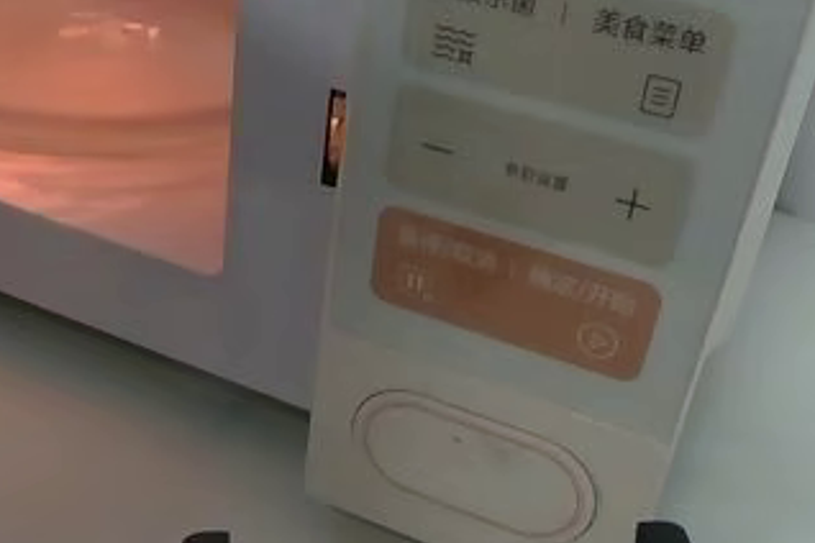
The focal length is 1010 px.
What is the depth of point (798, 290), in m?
0.414
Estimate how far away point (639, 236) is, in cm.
18.8
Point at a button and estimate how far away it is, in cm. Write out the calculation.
Pixel: (477, 467)
Edges: (357, 423), (592, 510)
Span in pixels = √((592 − 357)² + (510 − 423)²) = 251 px
Physical span ≈ 5.6 cm
Depth = focal length × physical span ÷ span in pixels = 1010 × 5.6 ÷ 251 = 22.5 cm
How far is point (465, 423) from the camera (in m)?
0.222
